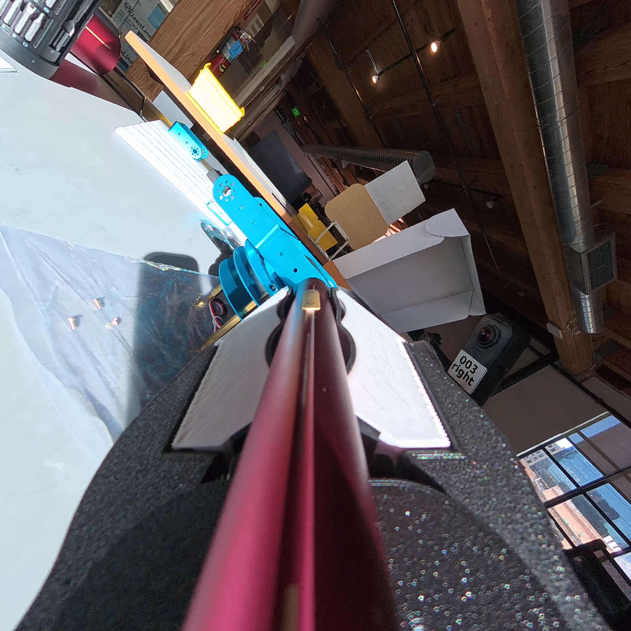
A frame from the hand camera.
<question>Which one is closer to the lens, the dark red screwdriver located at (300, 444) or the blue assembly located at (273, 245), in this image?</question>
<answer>It looks like the dark red screwdriver is nearer.</answer>
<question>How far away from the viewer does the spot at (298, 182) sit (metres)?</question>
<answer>Approximately 2.0 m.</answer>
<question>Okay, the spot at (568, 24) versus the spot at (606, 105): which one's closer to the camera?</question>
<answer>The spot at (568, 24) is nearer.</answer>
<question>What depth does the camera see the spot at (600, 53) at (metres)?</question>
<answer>Depth: 1.9 m.</answer>
